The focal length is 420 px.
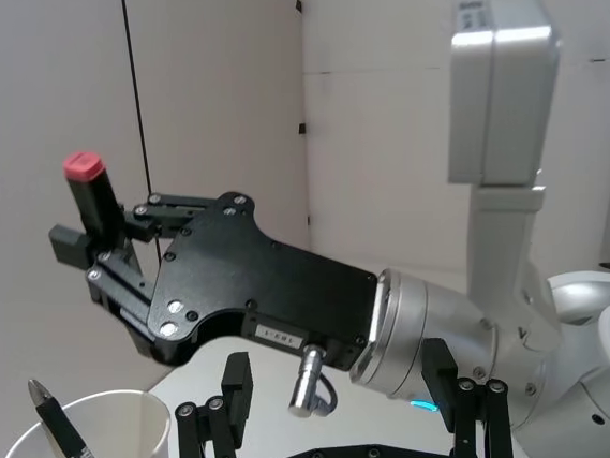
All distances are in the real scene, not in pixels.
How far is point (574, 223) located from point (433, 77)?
318 mm

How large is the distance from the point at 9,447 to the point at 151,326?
0.897 feet

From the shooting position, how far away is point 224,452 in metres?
0.123

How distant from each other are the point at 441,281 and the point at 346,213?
207 mm

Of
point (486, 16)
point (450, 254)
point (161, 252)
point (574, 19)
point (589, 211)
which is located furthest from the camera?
point (450, 254)

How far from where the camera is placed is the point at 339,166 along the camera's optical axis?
0.765m

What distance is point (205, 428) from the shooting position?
0.137 metres

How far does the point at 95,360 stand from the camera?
411 mm

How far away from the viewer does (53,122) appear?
1.148ft

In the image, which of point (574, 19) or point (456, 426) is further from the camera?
point (574, 19)

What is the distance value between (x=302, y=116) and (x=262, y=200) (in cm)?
20.1

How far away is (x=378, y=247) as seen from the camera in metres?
0.780

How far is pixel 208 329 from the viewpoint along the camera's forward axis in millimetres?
186

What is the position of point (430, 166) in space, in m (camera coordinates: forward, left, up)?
(0.701, -0.211, 0.105)

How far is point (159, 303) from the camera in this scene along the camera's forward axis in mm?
179

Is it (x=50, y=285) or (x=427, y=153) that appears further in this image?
(x=427, y=153)

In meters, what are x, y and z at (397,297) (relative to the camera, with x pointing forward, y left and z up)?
(0.186, -0.041, -0.030)

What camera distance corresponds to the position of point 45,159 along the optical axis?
0.346 metres

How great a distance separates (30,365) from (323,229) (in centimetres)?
54.3

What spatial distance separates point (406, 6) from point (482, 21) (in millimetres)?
609

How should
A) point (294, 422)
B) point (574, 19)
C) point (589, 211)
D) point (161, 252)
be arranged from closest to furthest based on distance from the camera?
point (294, 422) < point (161, 252) < point (574, 19) < point (589, 211)

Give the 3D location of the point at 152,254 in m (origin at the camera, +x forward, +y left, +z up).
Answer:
(0.467, 0.166, -0.028)

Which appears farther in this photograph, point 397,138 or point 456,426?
point 397,138
